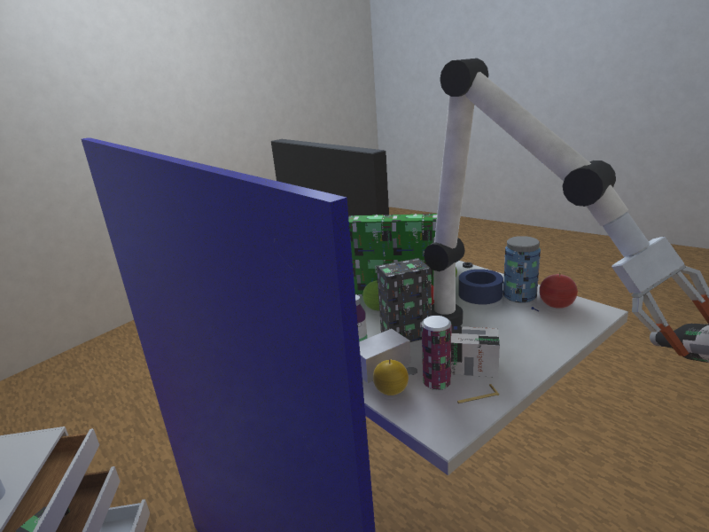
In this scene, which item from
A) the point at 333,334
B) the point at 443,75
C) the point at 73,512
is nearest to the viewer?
the point at 333,334

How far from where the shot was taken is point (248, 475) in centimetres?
94.7

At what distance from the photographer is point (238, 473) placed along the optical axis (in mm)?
999

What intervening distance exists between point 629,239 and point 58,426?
2.51 m

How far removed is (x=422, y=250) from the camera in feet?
3.91

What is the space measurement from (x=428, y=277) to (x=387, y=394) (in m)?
0.27

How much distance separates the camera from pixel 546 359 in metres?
0.95

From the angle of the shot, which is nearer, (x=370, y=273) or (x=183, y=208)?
(x=183, y=208)

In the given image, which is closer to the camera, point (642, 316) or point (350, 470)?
point (350, 470)

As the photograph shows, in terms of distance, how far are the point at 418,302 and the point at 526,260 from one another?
0.30 m

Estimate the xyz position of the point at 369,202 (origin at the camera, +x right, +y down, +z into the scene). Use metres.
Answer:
(0.064, -0.279, 2.100)

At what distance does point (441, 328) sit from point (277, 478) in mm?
381

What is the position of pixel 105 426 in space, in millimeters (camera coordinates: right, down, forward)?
(-1163, 753, 2229)

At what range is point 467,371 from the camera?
92.1 centimetres

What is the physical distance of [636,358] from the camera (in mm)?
2395

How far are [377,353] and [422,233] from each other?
0.38 metres

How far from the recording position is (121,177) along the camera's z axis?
988 mm

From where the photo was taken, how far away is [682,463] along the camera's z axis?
178.6 cm

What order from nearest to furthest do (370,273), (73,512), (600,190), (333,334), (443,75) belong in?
(333,334) → (600,190) → (443,75) → (370,273) → (73,512)

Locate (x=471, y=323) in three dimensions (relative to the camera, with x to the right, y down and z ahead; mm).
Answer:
(272, 132, 1103)

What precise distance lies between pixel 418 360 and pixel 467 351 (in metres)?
0.12

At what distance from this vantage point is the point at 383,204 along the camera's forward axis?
2.09 m
